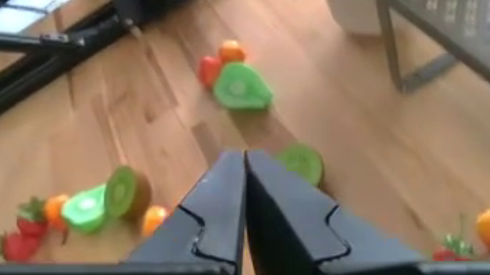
Operator: If the photo were cut vertically halfway between the fruit at <129, 191> and the halved kiwi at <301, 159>, would the fruit at <129, 191> be on the right or left piece?
A) right
B) left
Robot: B
Operator: To put a marker next to the halved kiwi on the side farthest from the fruit at <129, 191>, should it go on the left or right of the halved kiwi in the photo?
A) right
B) left
Robot: A
